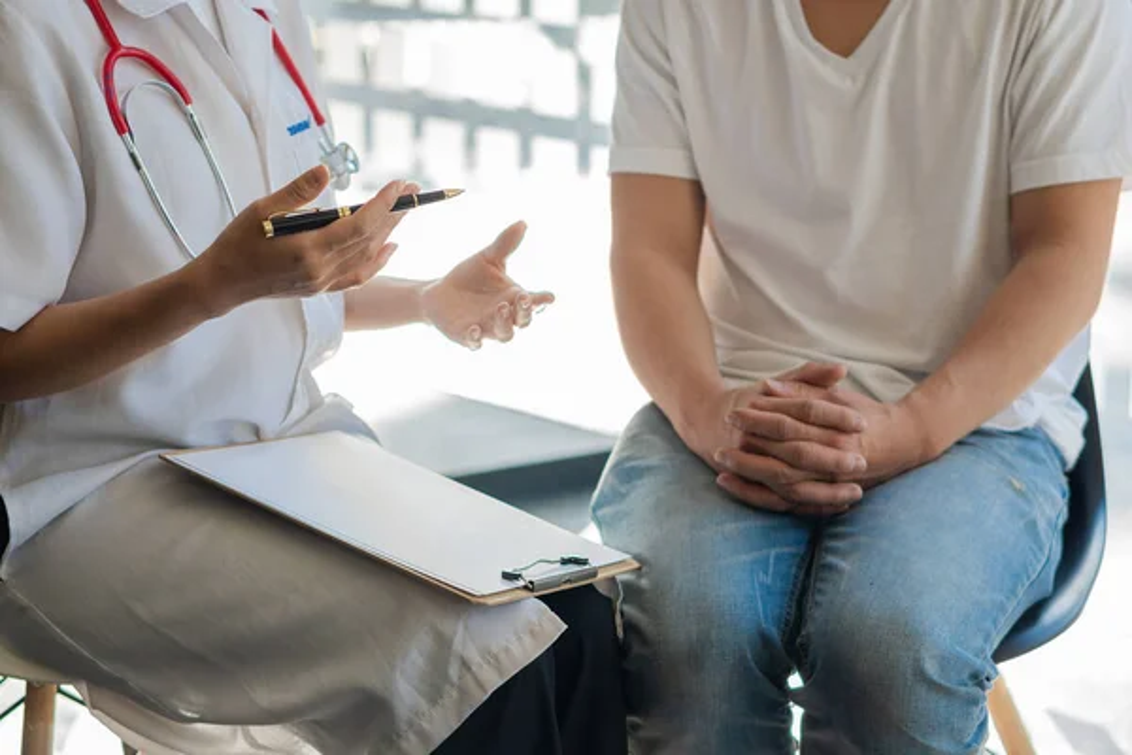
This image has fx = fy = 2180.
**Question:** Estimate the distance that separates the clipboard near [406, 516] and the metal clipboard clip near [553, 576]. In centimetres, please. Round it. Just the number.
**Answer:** 12

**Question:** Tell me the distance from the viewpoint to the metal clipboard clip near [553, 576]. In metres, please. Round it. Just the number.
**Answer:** 1.26

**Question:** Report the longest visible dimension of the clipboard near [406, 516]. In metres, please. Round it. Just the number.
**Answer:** 0.29

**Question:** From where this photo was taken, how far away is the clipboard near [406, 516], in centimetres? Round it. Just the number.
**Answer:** 134

